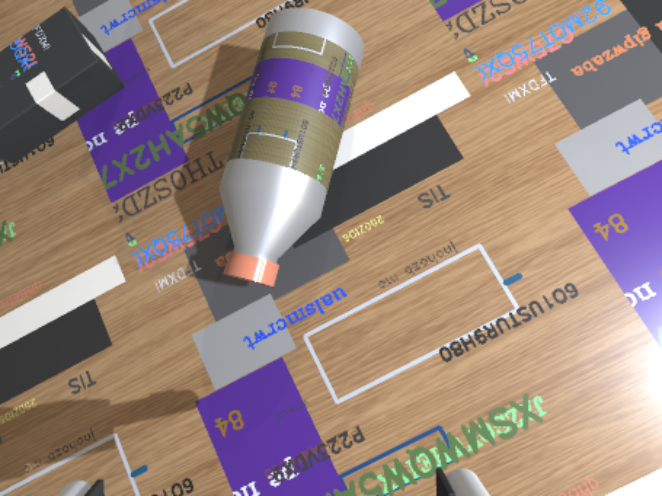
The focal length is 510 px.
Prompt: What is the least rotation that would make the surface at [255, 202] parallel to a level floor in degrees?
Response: 30 degrees

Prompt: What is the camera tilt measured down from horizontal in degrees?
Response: 78 degrees

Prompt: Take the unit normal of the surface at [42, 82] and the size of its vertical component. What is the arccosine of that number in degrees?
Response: 0 degrees

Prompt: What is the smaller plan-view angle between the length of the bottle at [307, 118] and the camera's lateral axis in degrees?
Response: 76 degrees

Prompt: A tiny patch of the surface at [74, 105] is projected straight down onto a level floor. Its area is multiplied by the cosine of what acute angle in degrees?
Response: 90 degrees

